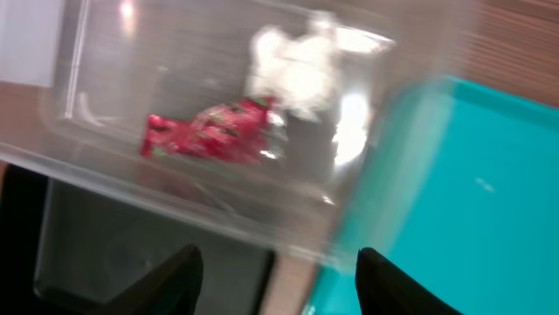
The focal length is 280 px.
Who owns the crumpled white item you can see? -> I can't tell who owns it from the photo.
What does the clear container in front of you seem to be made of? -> Transparent plastic.
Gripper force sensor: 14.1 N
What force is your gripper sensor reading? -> 14.1 N
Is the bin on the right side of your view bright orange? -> No, it's teal.
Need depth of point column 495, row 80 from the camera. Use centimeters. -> 24.8
